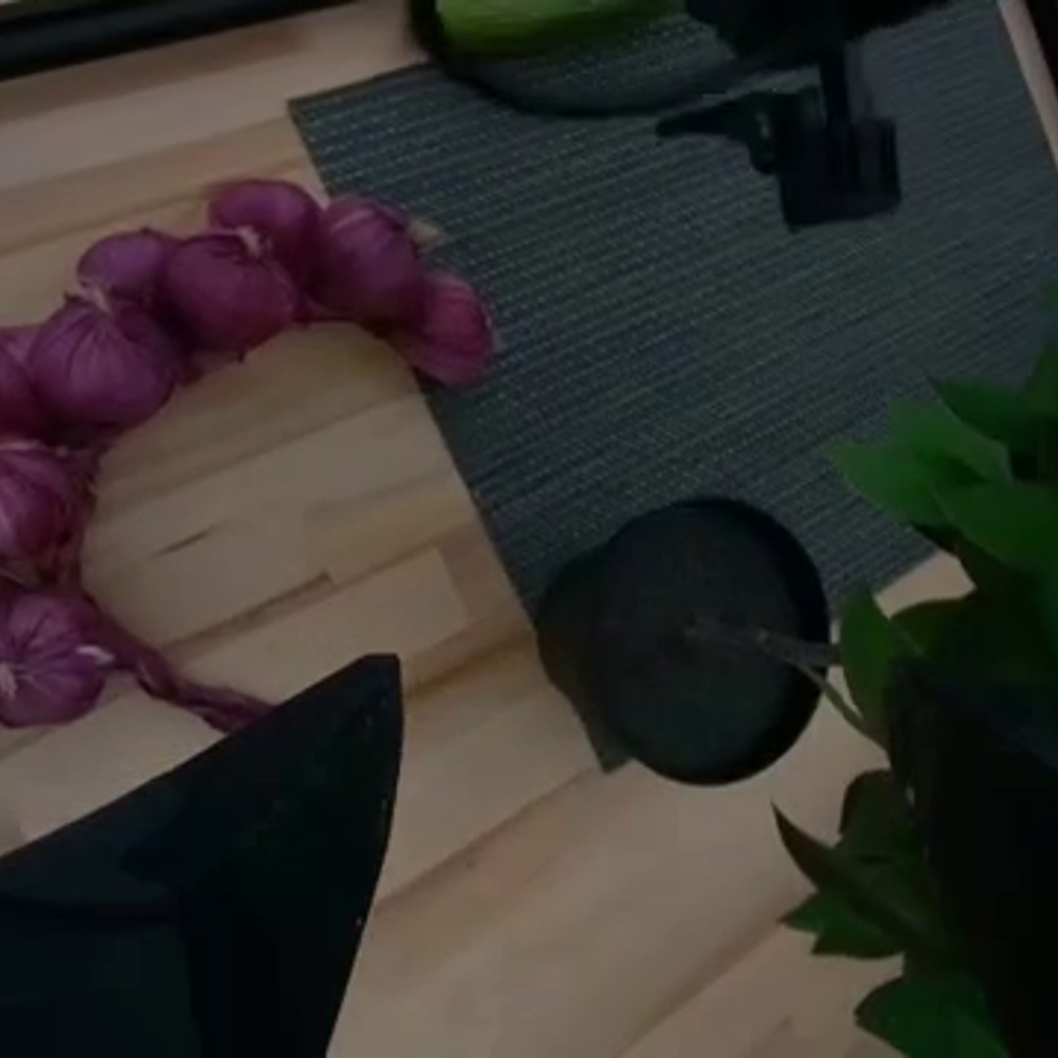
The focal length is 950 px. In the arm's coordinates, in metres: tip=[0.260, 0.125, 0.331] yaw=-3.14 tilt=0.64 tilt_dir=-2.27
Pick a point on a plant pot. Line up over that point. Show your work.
Plant pot: pixel (700, 577)
Going straight down, the gripper lands at: (260, 669)
Offset right in the image ~ 0.167 m
Offset up in the image ~ 0.040 m
Image right, in the arm's axes = (cos(yaw), sin(yaw)) = (cos(-3.14), sin(-3.14)) = (-1.000, -0.002)
Image up, in the arm's axes = (-sin(yaw), cos(yaw)) = (0.002, -1.000)
Move = offset right * image right + offset up * image up = 0.167 * (-1.000, -0.002) + 0.040 * (0.002, -1.000) = (-0.167, -0.040) m
Target = tip + move = (0.260, 0.125) + (-0.167, -0.040) = (0.093, 0.085) m
Distance to move = sqrt((-0.167)**2 + (-0.040)**2) = 0.172 m
Lined up before the move (within 0.02 m)? 0.172 >= 0.02, so no
